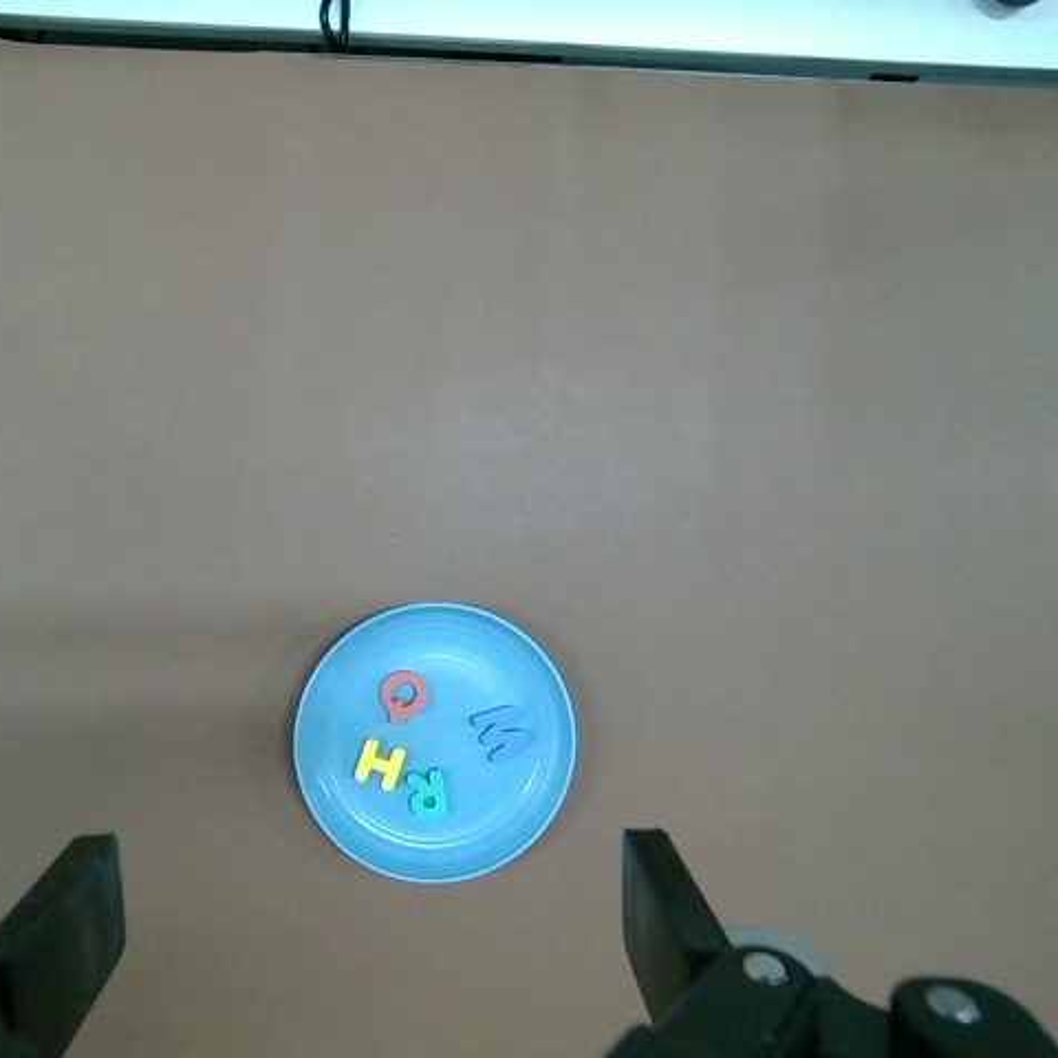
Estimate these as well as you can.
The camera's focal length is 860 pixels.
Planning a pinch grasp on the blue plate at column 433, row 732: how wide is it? 19.6 centimeters
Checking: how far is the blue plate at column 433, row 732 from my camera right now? 61.1 centimeters
